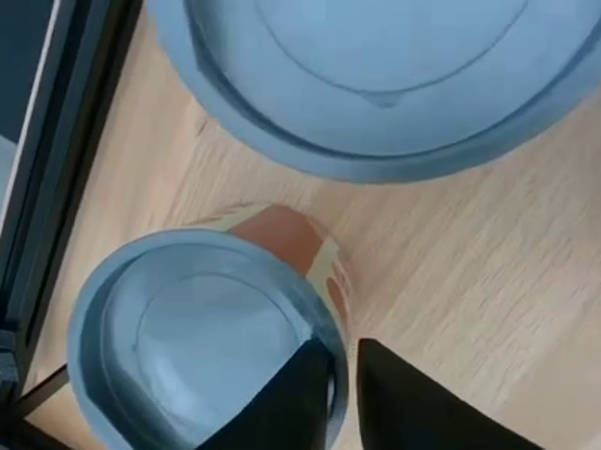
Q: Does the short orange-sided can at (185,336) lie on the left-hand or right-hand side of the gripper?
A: Left.
